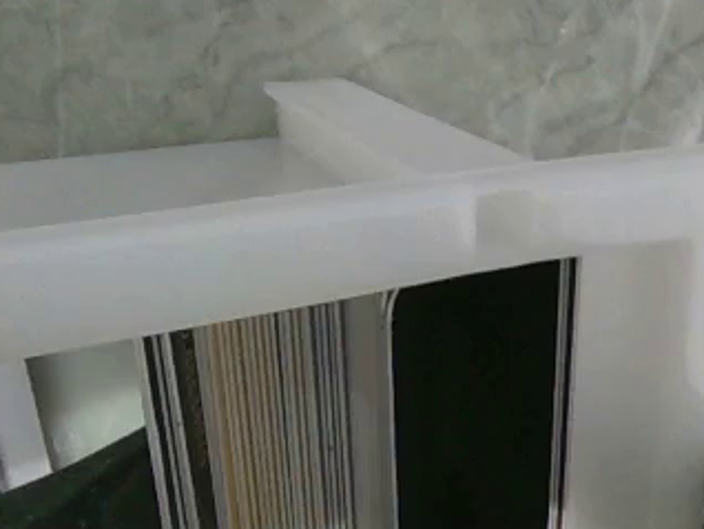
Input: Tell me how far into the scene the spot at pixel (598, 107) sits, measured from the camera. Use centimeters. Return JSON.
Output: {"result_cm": 18.3}
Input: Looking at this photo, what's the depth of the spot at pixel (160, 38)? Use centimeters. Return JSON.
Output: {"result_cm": 15.1}
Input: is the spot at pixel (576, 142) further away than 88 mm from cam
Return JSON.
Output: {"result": true}
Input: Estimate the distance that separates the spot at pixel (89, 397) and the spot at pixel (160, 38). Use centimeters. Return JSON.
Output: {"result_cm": 6.3}
